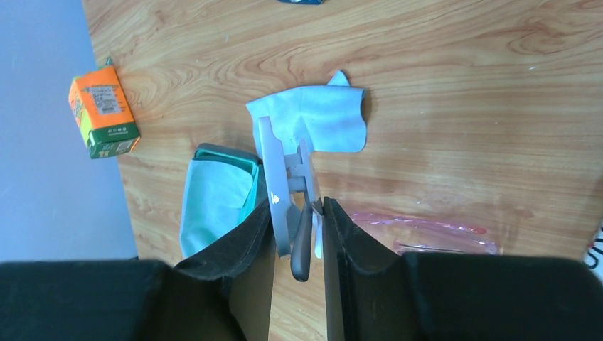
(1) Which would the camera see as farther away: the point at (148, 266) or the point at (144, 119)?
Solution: the point at (144, 119)
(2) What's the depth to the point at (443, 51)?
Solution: roughly 7.5 inches
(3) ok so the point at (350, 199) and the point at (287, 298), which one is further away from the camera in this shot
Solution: the point at (287, 298)
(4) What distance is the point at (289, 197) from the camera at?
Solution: roughly 4.7 inches
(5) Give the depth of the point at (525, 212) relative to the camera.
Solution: roughly 7.1 inches
